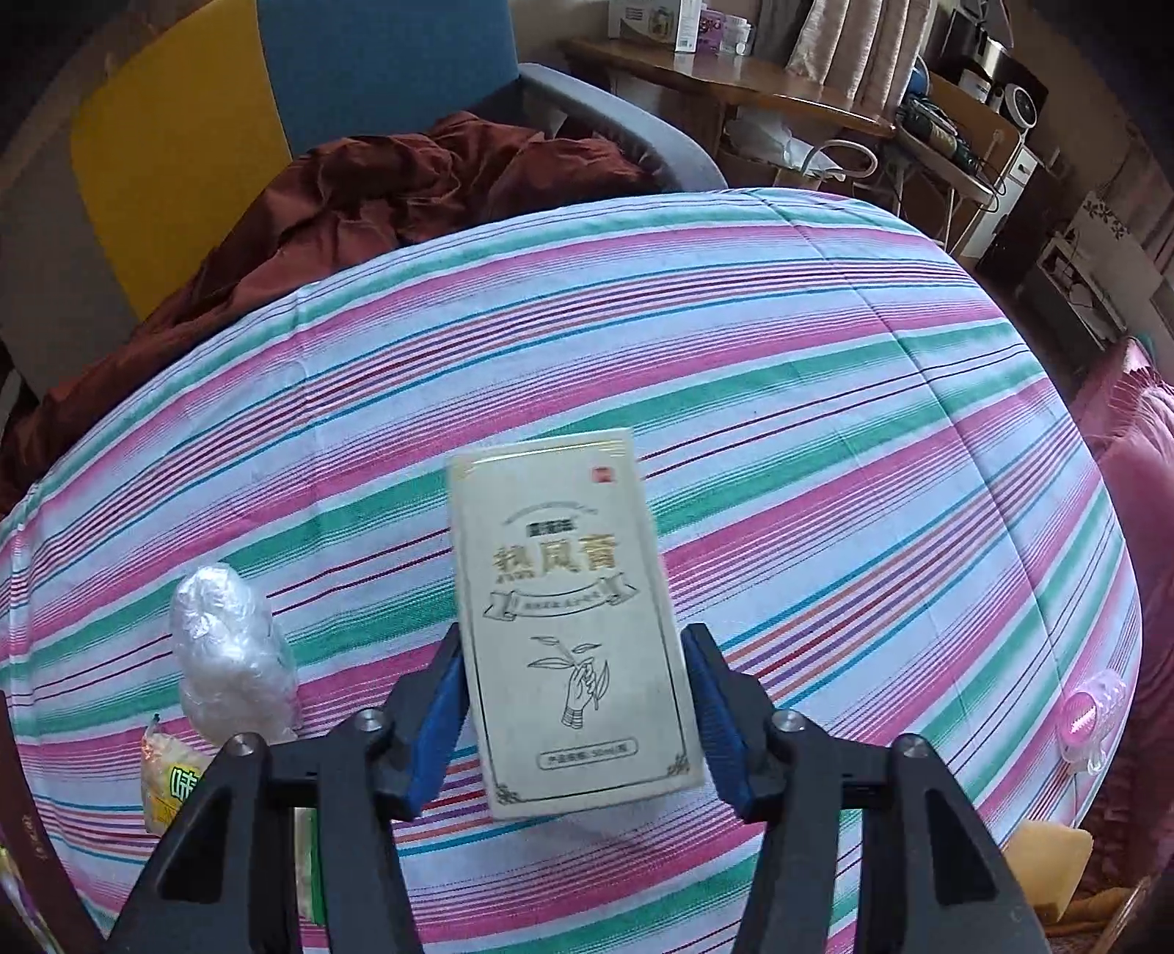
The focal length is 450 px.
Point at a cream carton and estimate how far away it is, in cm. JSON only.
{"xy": [569, 624], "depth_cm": 10.2}
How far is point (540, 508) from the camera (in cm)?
11.0
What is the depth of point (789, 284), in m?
0.23
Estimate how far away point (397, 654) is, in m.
0.15
